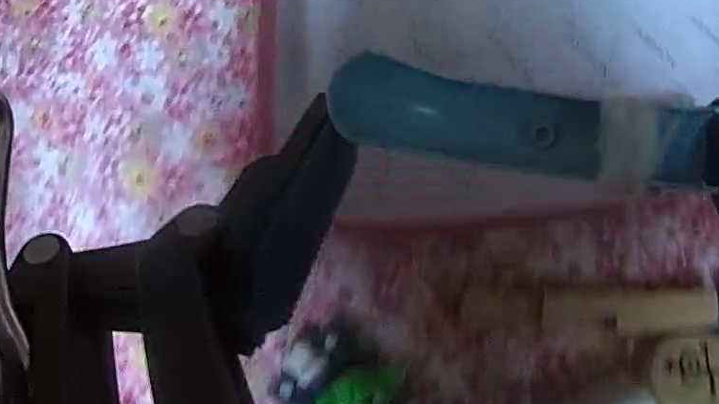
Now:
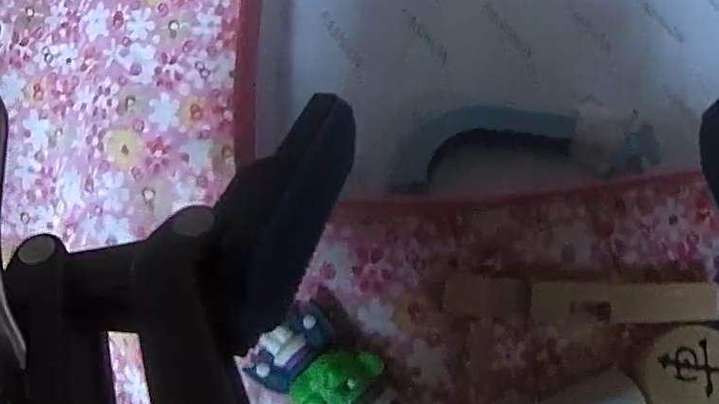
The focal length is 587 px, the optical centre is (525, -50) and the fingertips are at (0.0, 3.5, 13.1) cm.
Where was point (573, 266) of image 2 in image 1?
[579, 280]
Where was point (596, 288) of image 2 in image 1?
[601, 301]
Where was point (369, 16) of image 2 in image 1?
[375, 44]
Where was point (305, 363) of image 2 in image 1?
[327, 381]
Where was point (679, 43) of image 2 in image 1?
[671, 67]
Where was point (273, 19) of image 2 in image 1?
[285, 52]
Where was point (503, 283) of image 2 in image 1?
[514, 296]
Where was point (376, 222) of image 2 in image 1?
[392, 243]
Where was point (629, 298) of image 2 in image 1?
[633, 309]
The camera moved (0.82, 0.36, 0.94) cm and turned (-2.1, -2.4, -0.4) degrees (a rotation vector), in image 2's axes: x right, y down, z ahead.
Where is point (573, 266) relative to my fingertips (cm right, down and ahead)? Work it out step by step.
In image 1: (579, 280)
Lens distortion: significant, but it mostly cancels in the depth
With the camera's turn undone = (579, 280) rotated by (2.1, 2.4, 0.4) degrees = (600, 254)
Parallax in x = 600 - 573 = 27 px
Pixels from centre = 600 - 525 = 75 px
Depth = (focal length * move right - pixels from centre * move ahead) / parallax = (587 * 0.82 - 75 * 0.94) / 27 = (481.34 - 70.5) / 27 = 410.84 / 27 = 15.2 cm
Right of the camera ~ 1.4 cm
Down from the camera ~ 9.2 cm
From the fingertips = (right, down, depth) - fingertips = (1.4, 9.2, 15.2) - (0.0, 3.5, 13.1) = (1.4, 5.7, 2.1) cm
If I closed now, would that point be between the fingertips? no
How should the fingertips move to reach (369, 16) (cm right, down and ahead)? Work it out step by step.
In image 1: (375, 44)
Lens distortion: small
With the camera's turn undone = (375, 44) rotated by (2.1, 2.4, 0.4) degrees = (401, 20)
Parallax in x = 401 - 369 = 32 px
Pixels from centre = 401 - 525 = -124 px
Depth = (focal length * move right - pixels from centre * move ahead) / parallax = (587 * 0.82 - (-124) * 0.94) / 32 = (481.34 - (-116.56)) / 32 = 597.9 / 32 = 18.7 cm
Right of the camera ~ -5.1 cm
Down from the camera ~ 2.2 cm
From the fingertips = (right, down, depth) - fingertips = (-5.1, 2.2, 18.7) - (0.0, 3.5, 13.1) = (-5.1, -1.3, 5.6) cm
If I closed now, would that point be between the fingertips? no
